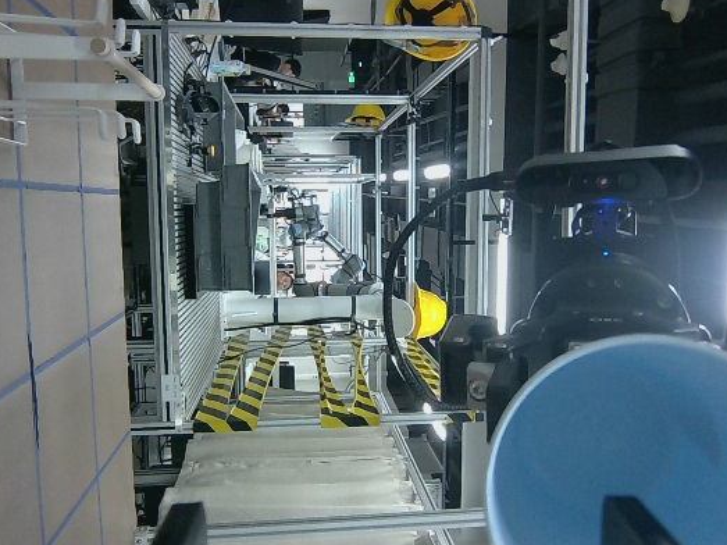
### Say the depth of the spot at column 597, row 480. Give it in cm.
19.0cm

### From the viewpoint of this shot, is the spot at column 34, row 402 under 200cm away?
yes

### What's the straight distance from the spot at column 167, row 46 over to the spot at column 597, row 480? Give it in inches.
73.8in

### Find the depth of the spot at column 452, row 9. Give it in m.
2.032m

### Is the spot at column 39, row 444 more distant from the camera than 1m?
no

